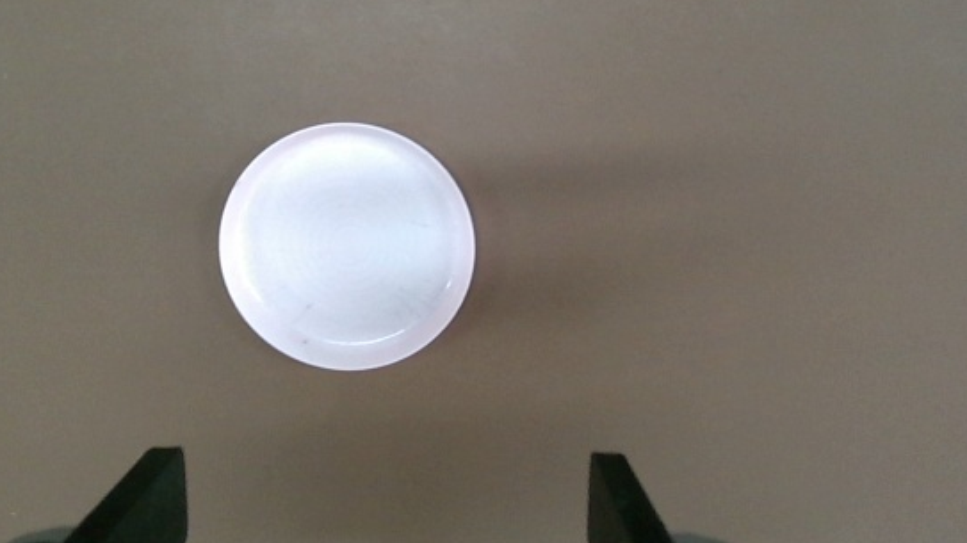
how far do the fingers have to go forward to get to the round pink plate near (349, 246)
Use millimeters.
about 356 millimeters

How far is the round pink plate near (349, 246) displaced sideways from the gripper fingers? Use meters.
0.05 meters left

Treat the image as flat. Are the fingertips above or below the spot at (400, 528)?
above

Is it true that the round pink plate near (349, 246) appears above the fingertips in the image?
yes

